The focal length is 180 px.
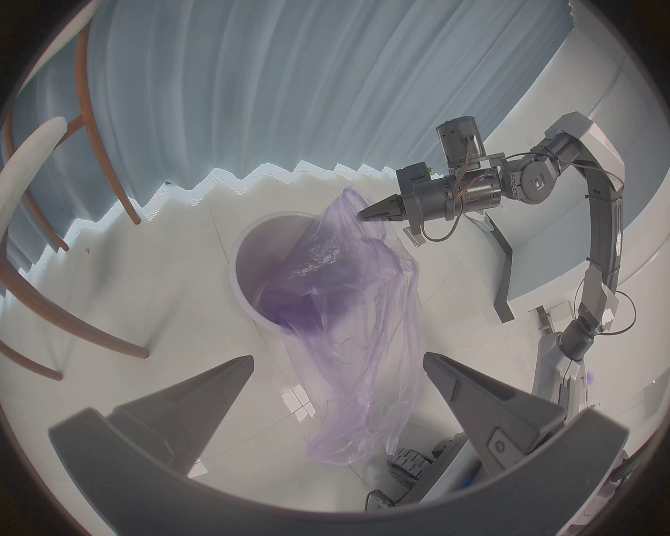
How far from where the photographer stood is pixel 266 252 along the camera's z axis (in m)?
0.370

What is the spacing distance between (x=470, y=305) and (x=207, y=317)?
111.1 centimetres

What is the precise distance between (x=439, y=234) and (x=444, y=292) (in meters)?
0.421

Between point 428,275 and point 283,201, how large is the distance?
70.7 centimetres

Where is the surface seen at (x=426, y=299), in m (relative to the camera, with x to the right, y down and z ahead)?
(0.385, 0.129, 0.698)

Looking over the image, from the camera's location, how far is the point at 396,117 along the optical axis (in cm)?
70.6

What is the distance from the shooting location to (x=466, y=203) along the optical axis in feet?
0.649

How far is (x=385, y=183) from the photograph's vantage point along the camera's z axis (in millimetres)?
1050

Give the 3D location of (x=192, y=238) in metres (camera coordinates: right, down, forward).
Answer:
(-0.434, -0.093, 0.462)

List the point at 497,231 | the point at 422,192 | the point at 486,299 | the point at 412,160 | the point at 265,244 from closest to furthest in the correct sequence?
the point at 422,192 → the point at 265,244 → the point at 486,299 → the point at 412,160 → the point at 497,231

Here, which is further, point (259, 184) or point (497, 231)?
point (497, 231)

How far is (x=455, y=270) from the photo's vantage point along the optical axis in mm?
891

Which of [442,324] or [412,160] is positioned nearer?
[442,324]

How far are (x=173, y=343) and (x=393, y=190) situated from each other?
1237 mm

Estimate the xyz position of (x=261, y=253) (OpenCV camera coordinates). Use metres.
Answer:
(-0.149, -0.031, 0.352)

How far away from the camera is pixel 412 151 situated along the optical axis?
1002 millimetres

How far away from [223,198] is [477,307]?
1.306 m

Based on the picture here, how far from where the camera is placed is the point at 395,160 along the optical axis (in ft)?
3.374

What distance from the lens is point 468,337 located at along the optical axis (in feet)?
2.254

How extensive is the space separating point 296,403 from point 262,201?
661 millimetres

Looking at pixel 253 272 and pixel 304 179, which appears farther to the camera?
pixel 304 179

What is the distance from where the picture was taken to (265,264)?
0.401 meters

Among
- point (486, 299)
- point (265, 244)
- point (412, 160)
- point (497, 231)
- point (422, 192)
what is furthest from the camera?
point (497, 231)
